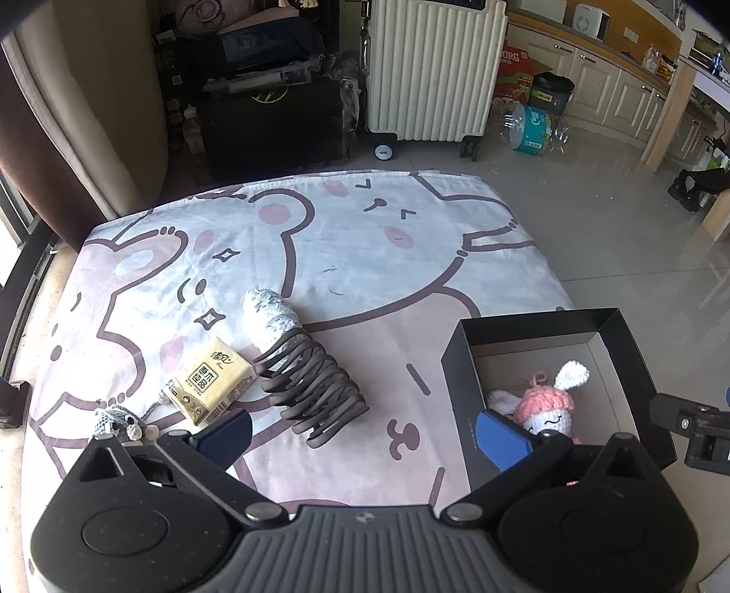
<question>Estimate how far the cream suitcase near (429, 69) lies from the foil-wrapped roll near (269, 315) in the physical scene.</question>
<answer>About 30.8 in</answer>
<question>Estimate how far the yellow tissue pack near (210, 379) lies from the black box near (525, 322) in the physical scene.</question>
<answer>About 11.4 in</answer>
<question>Estimate how far the bear-print cloth near (365, 256) lies from the grey crochet mouse near (117, 422) in the physical scene.</question>
<answer>About 12.9 in</answer>
<question>How far does the camera sit from the grey crochet mouse?</question>
<answer>About 9.2 in</answer>
<question>4 in of clearance, enough for the foil-wrapped roll?</question>
<answer>Yes</answer>
